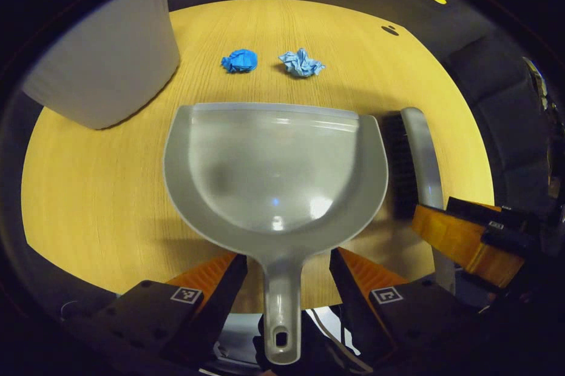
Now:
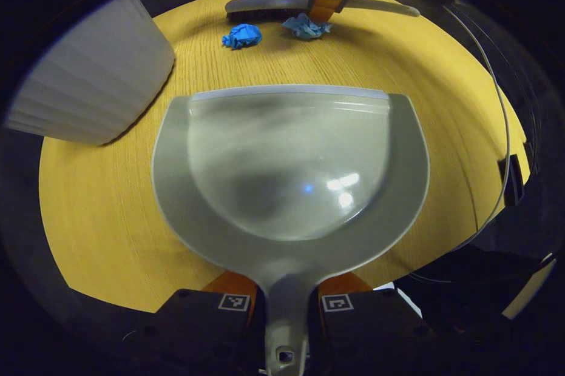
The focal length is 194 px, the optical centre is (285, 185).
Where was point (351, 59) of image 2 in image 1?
[329, 102]
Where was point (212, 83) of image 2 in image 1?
[200, 99]
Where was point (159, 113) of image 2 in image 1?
[150, 114]
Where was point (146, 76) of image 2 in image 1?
[149, 78]
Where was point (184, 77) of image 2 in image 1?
[181, 86]
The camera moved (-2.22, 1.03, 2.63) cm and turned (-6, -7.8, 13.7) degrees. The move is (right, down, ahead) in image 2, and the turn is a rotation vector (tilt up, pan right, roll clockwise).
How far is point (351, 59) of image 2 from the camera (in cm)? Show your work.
In image 1: (329, 102)
Lens distortion: too large to triangulate
Depth ≈ 16.0 cm
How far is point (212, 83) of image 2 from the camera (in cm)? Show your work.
In image 1: (200, 99)
Lens distortion: too large to triangulate
Depth ≈ 16.3 cm
